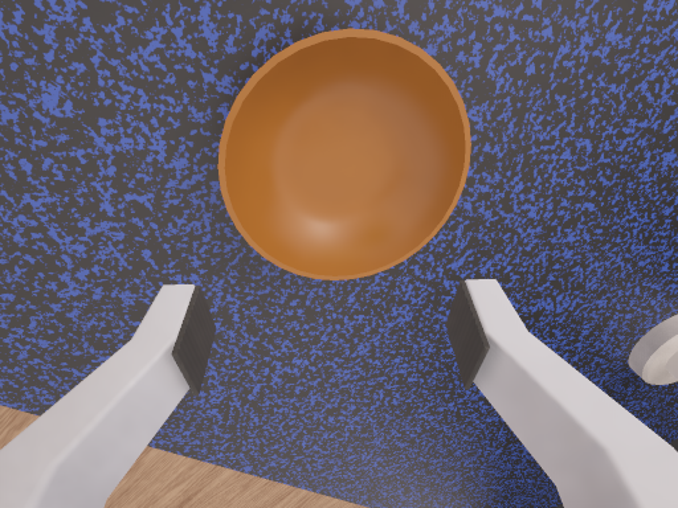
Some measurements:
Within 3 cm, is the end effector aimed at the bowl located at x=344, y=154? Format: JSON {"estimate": true}
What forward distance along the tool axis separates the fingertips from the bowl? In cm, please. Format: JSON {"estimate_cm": 12.3}
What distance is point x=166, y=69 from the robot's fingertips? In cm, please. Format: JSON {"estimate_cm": 14.7}
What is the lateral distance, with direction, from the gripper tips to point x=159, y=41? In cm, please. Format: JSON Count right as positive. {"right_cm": -7.7}
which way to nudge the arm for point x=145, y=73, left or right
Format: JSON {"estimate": "left"}
